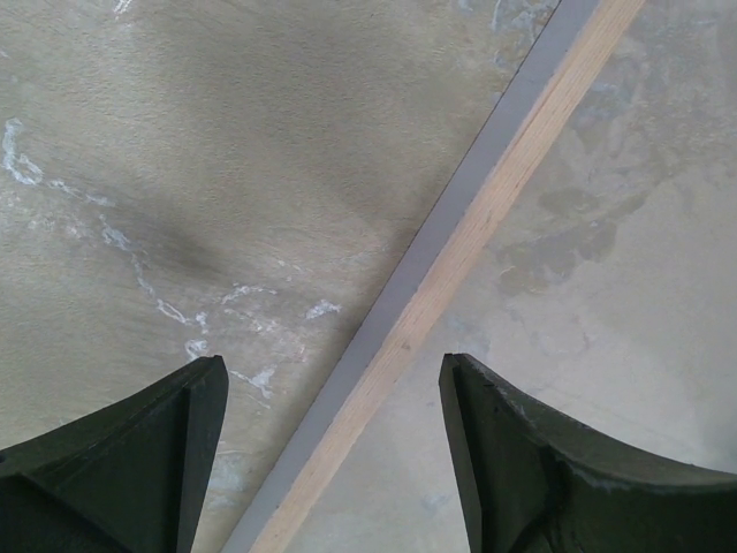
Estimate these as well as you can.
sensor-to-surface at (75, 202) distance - 0.15 m
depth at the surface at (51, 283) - 0.16 m
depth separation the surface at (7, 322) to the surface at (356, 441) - 0.06 m
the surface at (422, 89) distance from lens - 0.17 m
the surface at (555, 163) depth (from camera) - 0.19 m
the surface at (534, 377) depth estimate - 0.24 m
